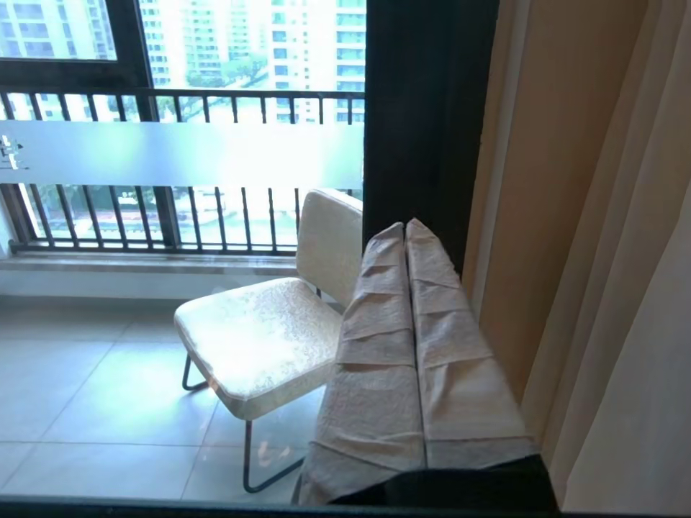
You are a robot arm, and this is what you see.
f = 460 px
[request] What distance is point (133, 67) from the camera at in m? Reply in plain English.
[reply] It's 1.87 m away.
[request] How far does the camera sit from point (57, 477) in m? Reply in plain English.
[reply] The camera is 1.48 m from point (57, 477).
[request] Check the photo: how much farther is point (450, 182) than point (515, 229) in m? Reply in plain English.
[reply] 0.07 m behind.
